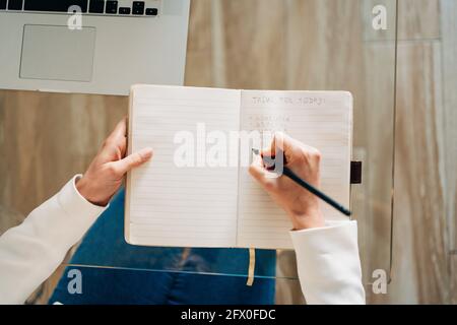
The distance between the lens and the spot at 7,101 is 0.985 meters.
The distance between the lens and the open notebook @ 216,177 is 0.826 meters.
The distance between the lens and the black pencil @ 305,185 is 0.805 meters.
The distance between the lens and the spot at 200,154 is 0.830 meters.
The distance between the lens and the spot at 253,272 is 0.913 meters.
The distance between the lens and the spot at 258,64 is 0.983 meters.
